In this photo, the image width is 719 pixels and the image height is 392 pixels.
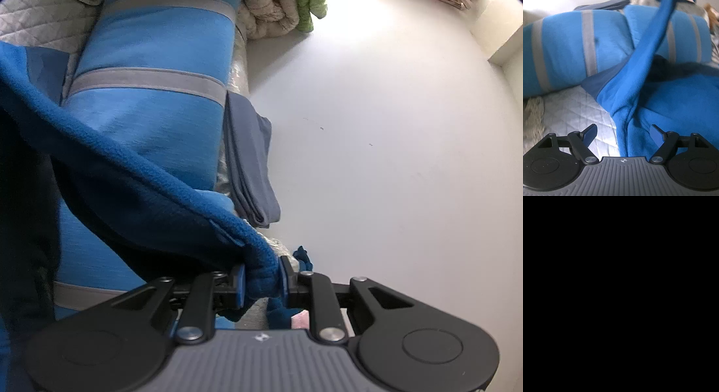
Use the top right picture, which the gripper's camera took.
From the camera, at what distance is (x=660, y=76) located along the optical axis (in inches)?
15.88

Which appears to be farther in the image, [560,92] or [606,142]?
[560,92]

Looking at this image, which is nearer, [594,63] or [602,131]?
[602,131]

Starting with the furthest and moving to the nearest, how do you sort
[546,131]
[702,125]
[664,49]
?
[664,49] → [546,131] → [702,125]

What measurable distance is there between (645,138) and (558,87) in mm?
369

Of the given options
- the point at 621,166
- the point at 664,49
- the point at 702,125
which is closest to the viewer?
the point at 621,166

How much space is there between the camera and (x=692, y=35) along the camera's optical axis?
467 millimetres

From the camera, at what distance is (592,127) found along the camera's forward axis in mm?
121

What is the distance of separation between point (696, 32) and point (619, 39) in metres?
0.48

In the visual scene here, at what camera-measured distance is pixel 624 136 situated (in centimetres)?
20.0

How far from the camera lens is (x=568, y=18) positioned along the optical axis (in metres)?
0.32

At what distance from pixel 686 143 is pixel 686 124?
16.9 cm

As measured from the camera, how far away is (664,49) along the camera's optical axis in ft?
1.51

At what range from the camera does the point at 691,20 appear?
17.74 inches

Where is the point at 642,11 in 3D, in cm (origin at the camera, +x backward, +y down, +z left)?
(-39.9, -39.8, -9.5)

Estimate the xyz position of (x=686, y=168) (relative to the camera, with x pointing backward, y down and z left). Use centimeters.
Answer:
(-4.5, 3.9, -3.6)

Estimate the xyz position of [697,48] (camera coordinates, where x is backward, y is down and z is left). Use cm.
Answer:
(-50.0, -29.5, -44.7)

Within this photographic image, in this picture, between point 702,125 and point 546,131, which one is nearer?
point 702,125

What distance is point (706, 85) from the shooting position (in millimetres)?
351

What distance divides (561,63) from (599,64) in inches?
5.60

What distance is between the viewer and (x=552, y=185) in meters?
0.03

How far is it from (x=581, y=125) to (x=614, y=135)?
95 millimetres

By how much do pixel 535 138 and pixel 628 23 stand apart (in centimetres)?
54.5
